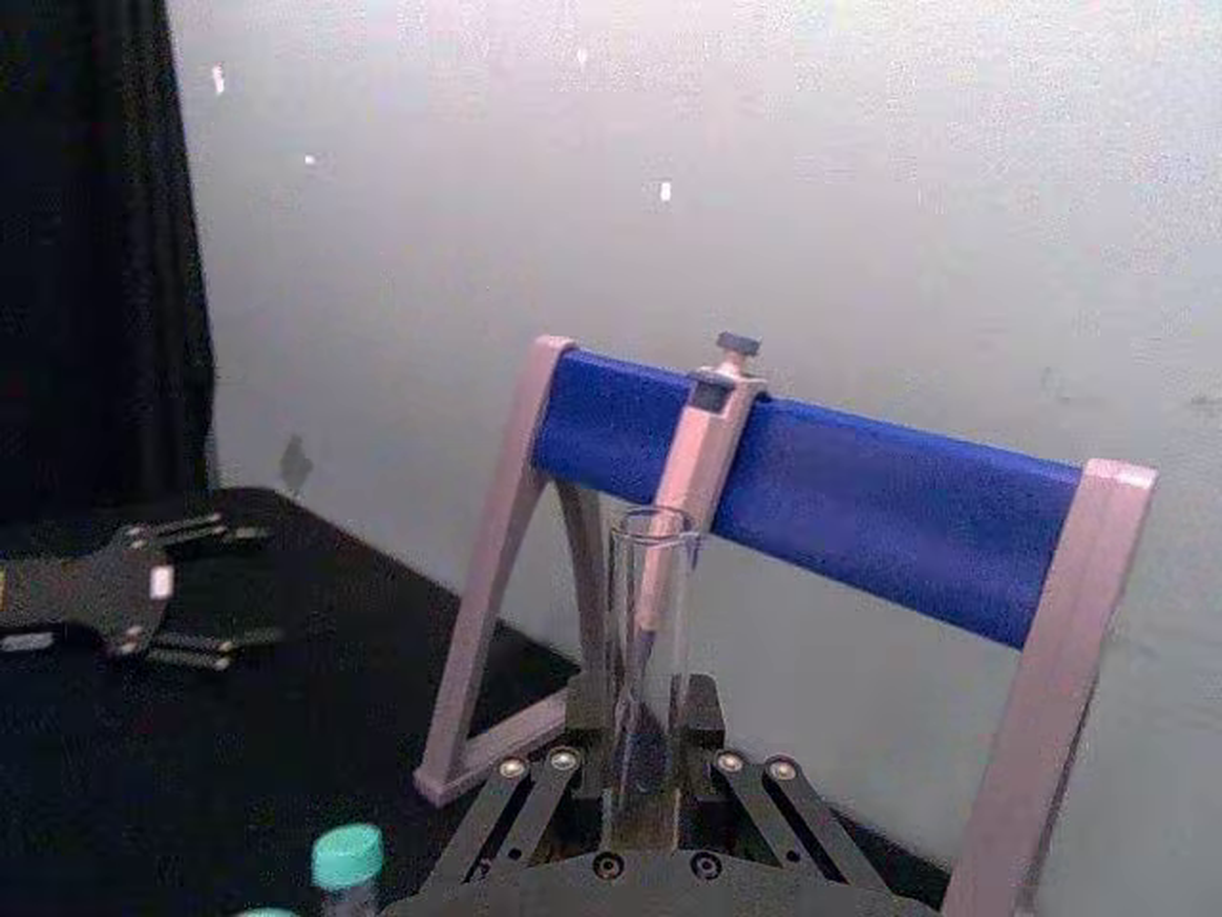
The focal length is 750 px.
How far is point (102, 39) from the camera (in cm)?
83.0
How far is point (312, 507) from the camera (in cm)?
85.4
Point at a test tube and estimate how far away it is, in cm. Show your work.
Position in the image: (655, 702)
Edge pixels: (607, 675), (687, 681)
Span in the image = sqrt((687 - 607)^2 + (681 - 675)^2) = 80 px
Real span ≈ 1.5 cm
Distance = focal length * real span / span in the image = 750 * 1.5 / 80 = 14.1 cm
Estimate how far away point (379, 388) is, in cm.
73.1
